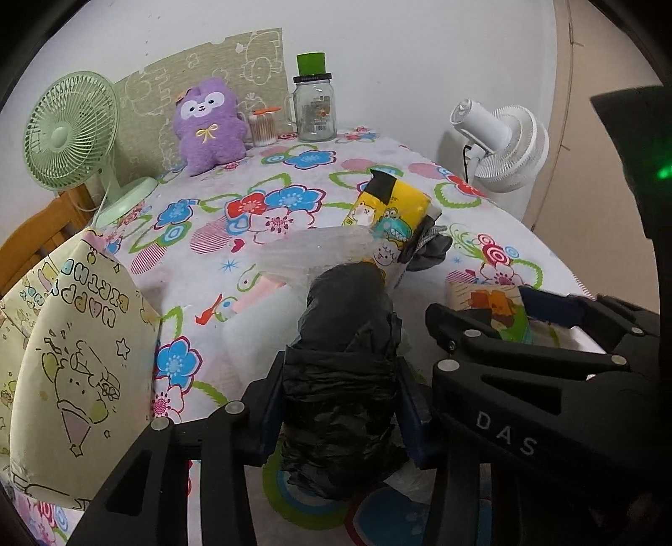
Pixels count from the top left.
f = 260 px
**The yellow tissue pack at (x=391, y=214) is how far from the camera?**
5.7 inches

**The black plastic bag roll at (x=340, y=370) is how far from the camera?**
3.5 inches

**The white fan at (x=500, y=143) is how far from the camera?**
19.6 inches

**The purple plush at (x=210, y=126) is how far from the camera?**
14.0 inches

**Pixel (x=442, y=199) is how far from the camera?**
10.4 inches

